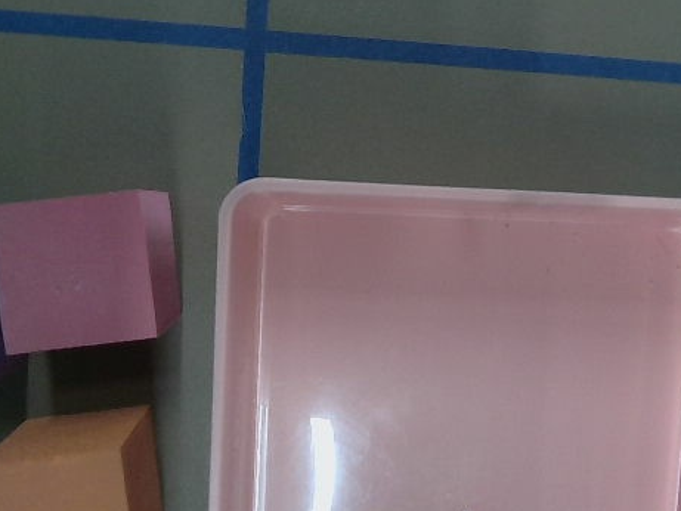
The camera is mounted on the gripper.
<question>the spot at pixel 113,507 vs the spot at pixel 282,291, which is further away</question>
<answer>the spot at pixel 282,291</answer>
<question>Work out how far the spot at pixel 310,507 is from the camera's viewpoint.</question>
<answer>34.4 cm</answer>
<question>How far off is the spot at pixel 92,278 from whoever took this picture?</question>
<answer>27.1 cm</answer>
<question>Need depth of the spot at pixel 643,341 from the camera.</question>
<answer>34.8 cm</answer>
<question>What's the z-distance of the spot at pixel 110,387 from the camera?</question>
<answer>33.3 cm</answer>
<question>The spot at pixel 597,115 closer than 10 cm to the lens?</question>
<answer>no</answer>
